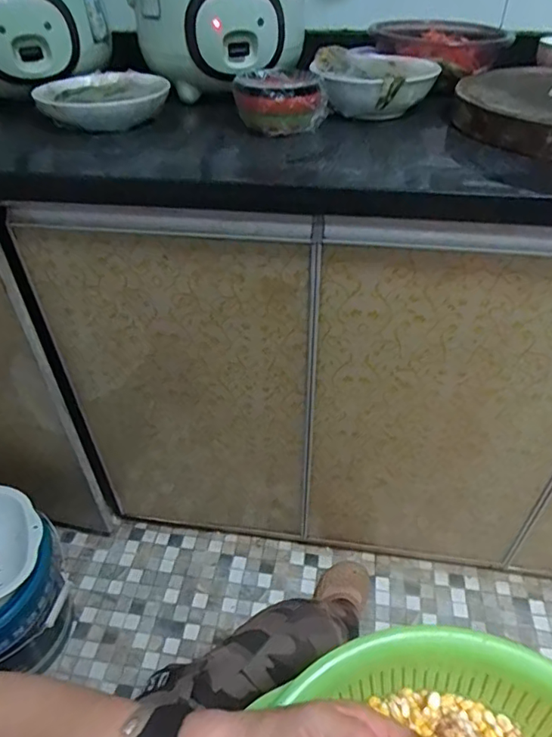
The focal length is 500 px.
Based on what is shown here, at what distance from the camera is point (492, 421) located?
29.51 inches

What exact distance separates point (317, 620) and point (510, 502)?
1.670 ft

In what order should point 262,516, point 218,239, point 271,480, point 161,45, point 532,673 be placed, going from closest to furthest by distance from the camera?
point 532,673 → point 218,239 → point 161,45 → point 271,480 → point 262,516

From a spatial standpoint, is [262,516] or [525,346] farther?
[262,516]

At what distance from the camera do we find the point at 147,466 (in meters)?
1.007

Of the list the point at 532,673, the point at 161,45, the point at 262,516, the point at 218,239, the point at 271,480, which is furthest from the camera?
the point at 262,516

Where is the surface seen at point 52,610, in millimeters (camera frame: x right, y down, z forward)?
(-391, 423, 876)

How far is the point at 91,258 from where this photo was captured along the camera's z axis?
671 mm

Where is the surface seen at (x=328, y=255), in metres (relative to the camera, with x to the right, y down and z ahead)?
(0.064, -0.138, 0.611)

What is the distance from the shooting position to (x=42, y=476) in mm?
1064

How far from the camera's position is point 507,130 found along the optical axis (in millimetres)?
587

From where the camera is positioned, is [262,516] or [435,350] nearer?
[435,350]

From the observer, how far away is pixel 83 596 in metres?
1.025

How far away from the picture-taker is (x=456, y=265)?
1.962 ft

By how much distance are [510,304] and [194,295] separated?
0.405 meters

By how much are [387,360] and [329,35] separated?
2.022ft

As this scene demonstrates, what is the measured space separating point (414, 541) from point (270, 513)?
29.9cm

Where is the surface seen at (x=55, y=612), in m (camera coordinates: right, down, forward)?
(-0.389, 0.430, 0.884)

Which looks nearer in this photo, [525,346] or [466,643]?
[466,643]

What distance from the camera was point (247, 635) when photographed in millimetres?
536

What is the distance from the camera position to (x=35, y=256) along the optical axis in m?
0.684

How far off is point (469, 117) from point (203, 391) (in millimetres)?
533

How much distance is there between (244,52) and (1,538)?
894 mm
